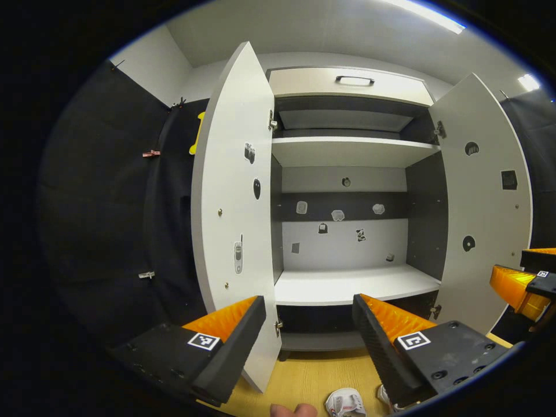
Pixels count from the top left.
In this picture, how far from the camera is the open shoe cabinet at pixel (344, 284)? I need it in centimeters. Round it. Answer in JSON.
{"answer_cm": 48}
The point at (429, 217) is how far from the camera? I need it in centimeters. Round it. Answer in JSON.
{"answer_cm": 44}
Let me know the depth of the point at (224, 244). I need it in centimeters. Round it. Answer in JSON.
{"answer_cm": 21}
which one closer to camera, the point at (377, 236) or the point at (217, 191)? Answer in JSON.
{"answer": "point at (217, 191)"}
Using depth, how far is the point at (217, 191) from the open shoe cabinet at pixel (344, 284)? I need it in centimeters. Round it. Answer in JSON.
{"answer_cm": 47}
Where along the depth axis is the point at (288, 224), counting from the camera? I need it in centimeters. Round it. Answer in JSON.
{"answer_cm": 68}
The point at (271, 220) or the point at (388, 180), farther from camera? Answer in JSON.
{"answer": "point at (388, 180)"}
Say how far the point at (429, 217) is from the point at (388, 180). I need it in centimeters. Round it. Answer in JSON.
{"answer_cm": 25}
